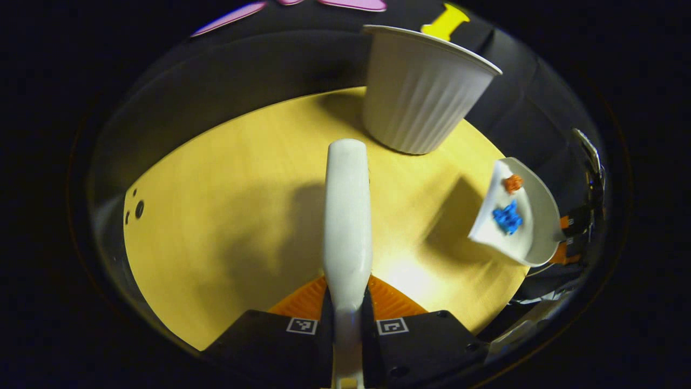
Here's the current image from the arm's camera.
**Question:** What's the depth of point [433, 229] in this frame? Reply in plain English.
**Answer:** Seen from the camera, point [433, 229] lies at a depth of 204 mm.

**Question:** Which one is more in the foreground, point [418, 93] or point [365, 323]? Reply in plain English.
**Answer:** Of point [418, 93] and point [365, 323], the camera is closer to point [365, 323].

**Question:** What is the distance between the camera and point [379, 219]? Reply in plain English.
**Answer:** Along the camera's viewing axis, point [379, 219] is 203 mm out.

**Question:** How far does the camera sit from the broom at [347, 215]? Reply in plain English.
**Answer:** Along the camera's viewing axis, the broom at [347, 215] is 108 mm out.

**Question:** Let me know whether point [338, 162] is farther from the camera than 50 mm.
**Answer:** Yes

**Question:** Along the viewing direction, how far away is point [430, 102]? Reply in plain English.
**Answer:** In this image, the depth of point [430, 102] is roughly 147 mm.

